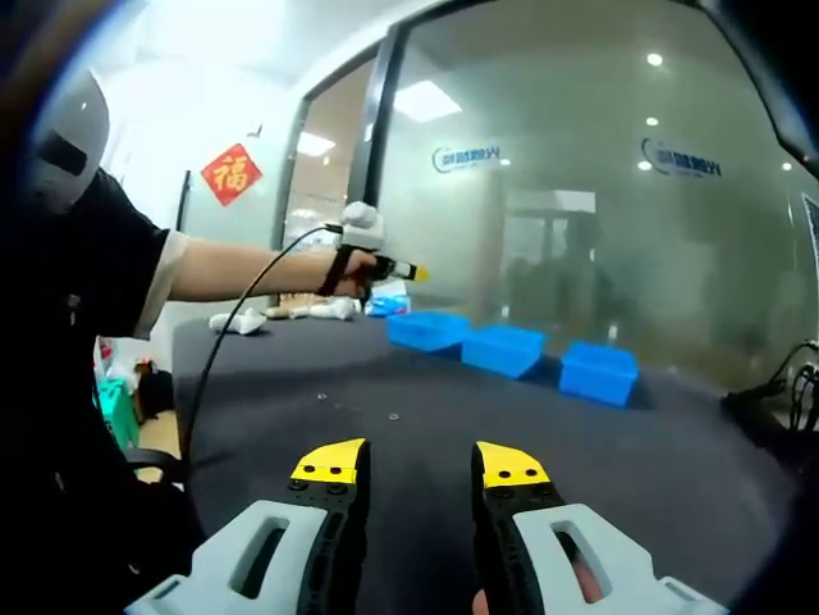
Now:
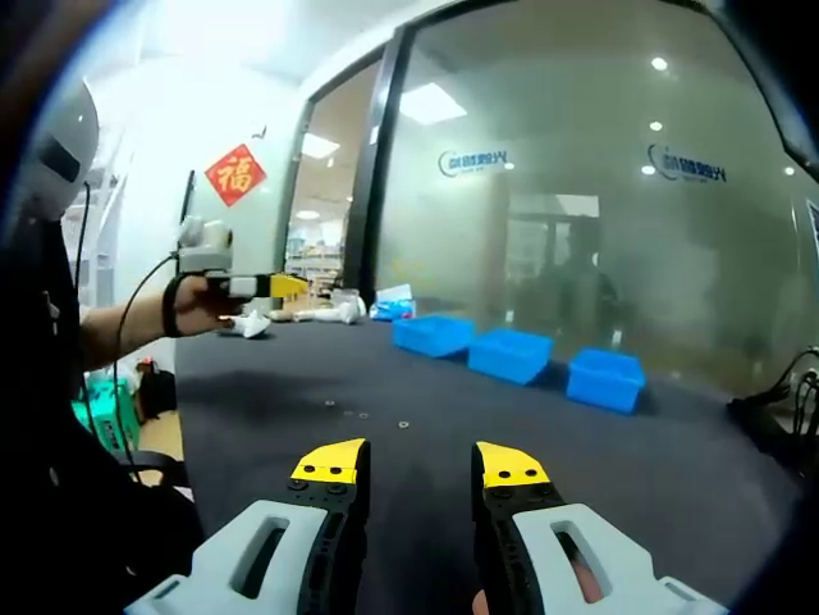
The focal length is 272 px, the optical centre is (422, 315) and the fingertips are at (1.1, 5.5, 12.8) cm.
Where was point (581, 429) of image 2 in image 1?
[574, 423]
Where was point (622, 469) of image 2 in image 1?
[615, 463]
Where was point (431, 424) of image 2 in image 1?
[424, 418]
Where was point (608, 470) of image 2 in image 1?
[601, 465]
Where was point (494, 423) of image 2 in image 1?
[489, 418]
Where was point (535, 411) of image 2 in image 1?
[529, 406]
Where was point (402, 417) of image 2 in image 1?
[394, 411]
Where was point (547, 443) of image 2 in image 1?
[542, 440]
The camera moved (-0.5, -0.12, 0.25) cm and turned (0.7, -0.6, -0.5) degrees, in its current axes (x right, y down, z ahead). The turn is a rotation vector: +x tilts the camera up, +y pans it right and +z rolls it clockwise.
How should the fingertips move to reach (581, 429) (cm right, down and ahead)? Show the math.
Match in image 1: (574, 423)
Lens distortion: too large to triangulate
Estimated depth ≈ 25.6 cm
Right of the camera ≈ 18.4 cm
Down from the camera ≈ 13.2 cm
Offset = (right, down, depth) - fingertips = (18.4, 13.2, 25.6) - (1.1, 5.5, 12.8) = (17.3, 7.7, 12.8) cm
Between the fingers? no
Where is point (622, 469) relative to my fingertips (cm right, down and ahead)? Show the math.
Match in image 1: (615, 463)
Lens distortion: too large to triangulate
Estimated depth ≈ 17.3 cm
Right of the camera ≈ 18.9 cm
Down from the camera ≈ 14.5 cm
Offset = (right, down, depth) - fingertips = (18.9, 14.5, 17.3) - (1.1, 5.5, 12.8) = (17.8, 9.0, 4.5) cm
Between the fingers? no
